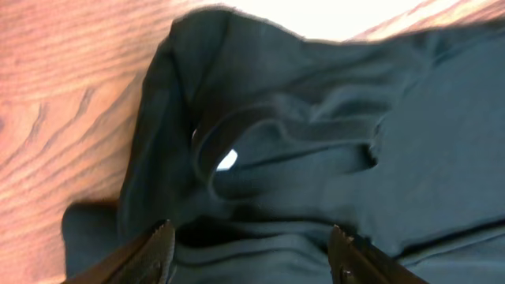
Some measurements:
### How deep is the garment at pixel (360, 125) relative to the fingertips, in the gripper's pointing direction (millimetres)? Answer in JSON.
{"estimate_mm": 98}

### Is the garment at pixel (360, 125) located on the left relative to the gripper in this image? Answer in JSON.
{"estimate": false}

